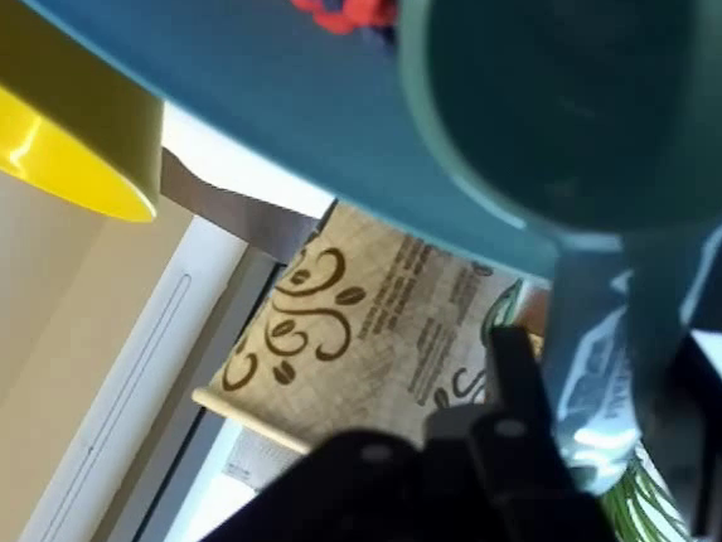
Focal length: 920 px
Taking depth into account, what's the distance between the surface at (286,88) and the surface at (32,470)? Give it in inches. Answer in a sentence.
The Euclidean distance from the surface at (286,88) to the surface at (32,470) measures 61.2 inches.

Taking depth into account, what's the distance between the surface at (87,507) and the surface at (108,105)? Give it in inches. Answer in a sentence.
The Euclidean distance from the surface at (87,507) to the surface at (108,105) measures 57.2 inches.

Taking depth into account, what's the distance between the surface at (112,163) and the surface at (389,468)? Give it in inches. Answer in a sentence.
The Euclidean distance from the surface at (112,163) to the surface at (389,468) measures 7.1 inches.

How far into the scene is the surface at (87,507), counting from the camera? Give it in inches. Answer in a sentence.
The surface at (87,507) sits 62.9 inches from the camera.

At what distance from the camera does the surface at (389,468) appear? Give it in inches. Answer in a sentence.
The scene depth at the surface at (389,468) is 4.6 inches.

